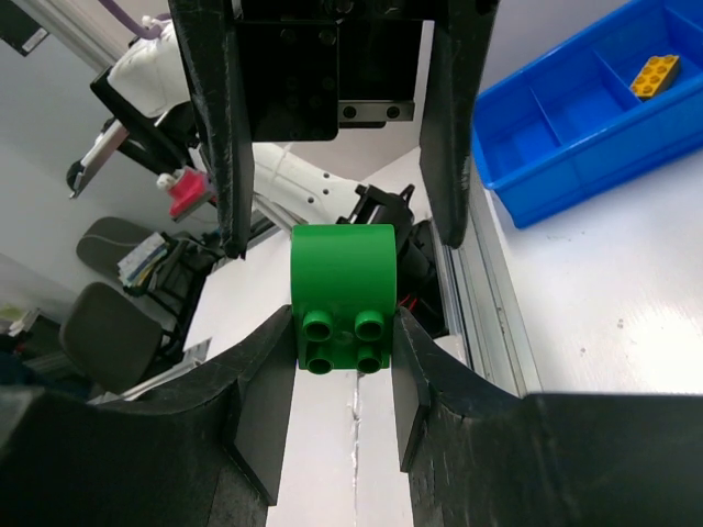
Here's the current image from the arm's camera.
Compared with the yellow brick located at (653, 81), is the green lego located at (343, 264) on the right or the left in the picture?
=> left
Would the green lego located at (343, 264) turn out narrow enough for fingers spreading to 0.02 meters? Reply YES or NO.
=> NO
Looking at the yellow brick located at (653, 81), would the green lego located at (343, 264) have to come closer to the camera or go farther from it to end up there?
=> farther
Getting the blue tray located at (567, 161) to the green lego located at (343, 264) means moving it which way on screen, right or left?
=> left
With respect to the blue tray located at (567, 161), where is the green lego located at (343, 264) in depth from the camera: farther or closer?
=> closer
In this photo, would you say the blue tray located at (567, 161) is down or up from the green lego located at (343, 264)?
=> up
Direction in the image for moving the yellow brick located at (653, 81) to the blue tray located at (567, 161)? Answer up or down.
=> down
